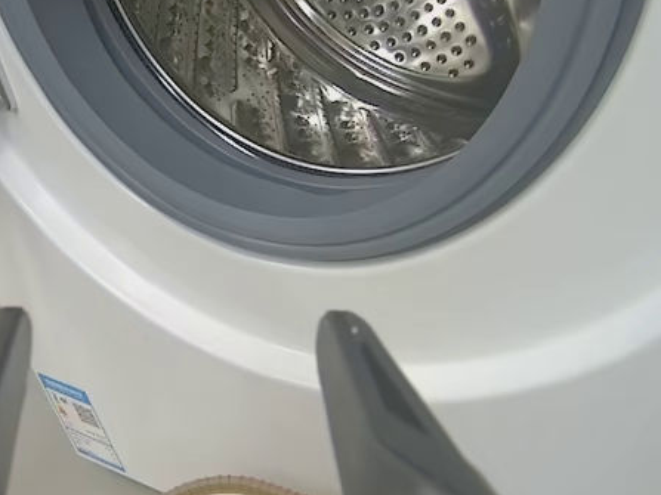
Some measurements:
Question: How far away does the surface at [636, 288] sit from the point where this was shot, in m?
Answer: 0.331 meters.

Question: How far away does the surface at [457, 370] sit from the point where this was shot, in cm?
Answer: 40.0 centimeters.

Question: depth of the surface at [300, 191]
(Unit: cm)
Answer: 43.5 centimeters.

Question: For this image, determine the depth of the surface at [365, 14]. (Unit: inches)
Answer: 28.0 inches.

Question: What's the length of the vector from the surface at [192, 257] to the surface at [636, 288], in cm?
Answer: 24.5 centimeters.

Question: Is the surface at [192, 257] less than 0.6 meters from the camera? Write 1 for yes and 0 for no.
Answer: 1

